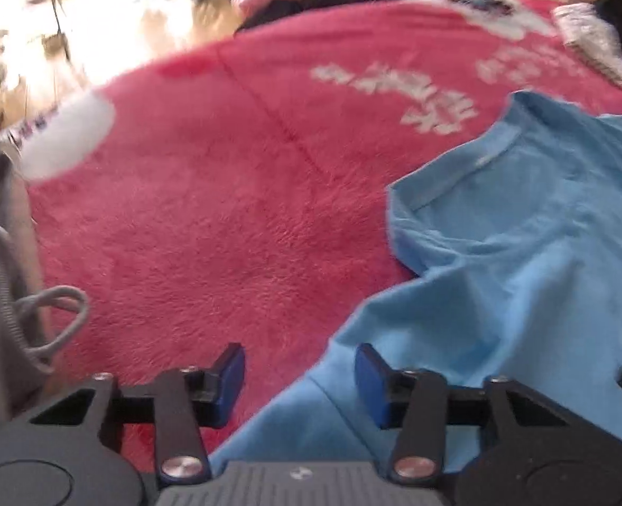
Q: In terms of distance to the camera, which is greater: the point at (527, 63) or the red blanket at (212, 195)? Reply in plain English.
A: The point at (527, 63) is more distant.
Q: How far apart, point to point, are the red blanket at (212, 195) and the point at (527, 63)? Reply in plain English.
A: Estimated: 37.6 cm.
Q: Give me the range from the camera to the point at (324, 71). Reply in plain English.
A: About 31.5 cm.
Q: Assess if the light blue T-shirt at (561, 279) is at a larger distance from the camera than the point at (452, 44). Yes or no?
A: No.
